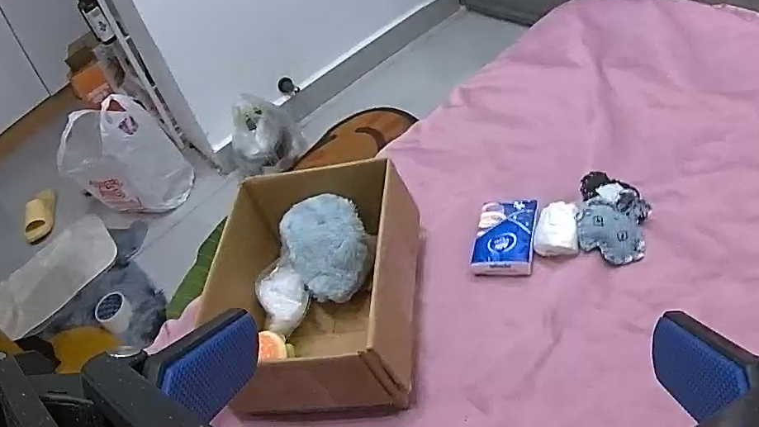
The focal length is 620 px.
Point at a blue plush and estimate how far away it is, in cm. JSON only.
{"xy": [324, 249], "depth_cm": 50.9}
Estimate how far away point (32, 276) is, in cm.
142.4
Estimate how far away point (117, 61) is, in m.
1.827
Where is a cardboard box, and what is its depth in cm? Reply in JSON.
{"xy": [390, 282], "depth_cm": 46.0}
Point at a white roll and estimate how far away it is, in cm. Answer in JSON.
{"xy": [555, 229], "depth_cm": 52.1}
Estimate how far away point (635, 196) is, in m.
0.525
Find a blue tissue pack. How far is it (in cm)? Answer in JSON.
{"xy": [501, 237], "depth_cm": 53.8}
